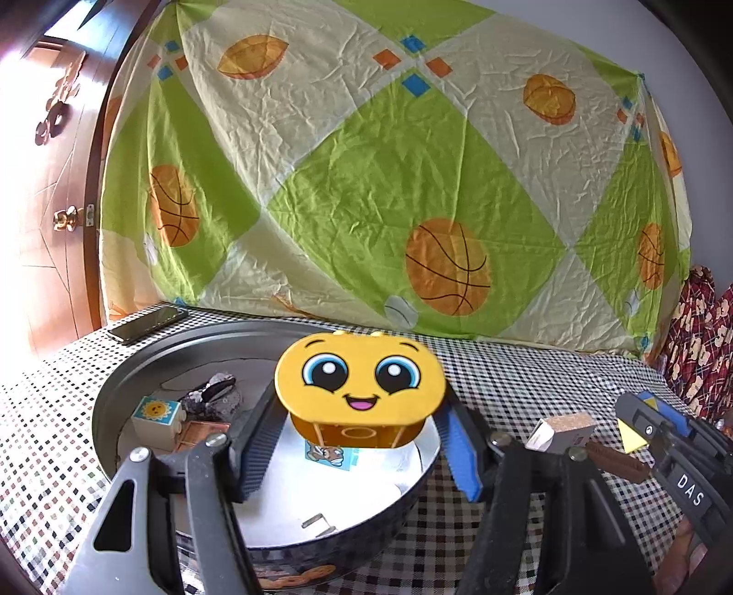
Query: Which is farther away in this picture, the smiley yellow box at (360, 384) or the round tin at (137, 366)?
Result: The round tin
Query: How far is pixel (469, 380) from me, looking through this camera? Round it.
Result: 36 centimetres
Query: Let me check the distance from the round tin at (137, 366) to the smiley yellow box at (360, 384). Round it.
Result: 23 centimetres
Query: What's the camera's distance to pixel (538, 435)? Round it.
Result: 21 centimetres
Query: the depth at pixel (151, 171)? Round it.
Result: 38 centimetres
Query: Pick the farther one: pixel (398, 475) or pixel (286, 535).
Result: Pixel (398, 475)
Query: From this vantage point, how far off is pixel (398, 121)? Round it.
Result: 36 centimetres
